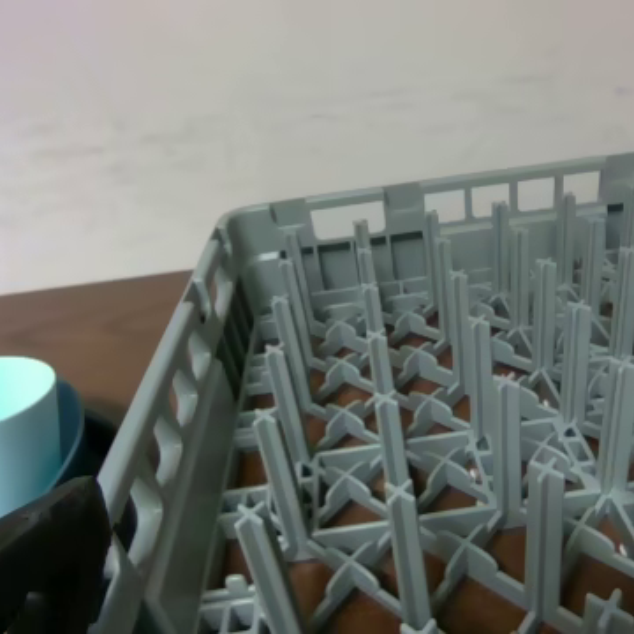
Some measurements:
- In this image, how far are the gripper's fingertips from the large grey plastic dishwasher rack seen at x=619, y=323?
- 31.4 cm.
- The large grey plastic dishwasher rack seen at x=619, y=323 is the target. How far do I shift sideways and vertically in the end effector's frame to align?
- Right 14.7 cm, then down 8.8 cm.
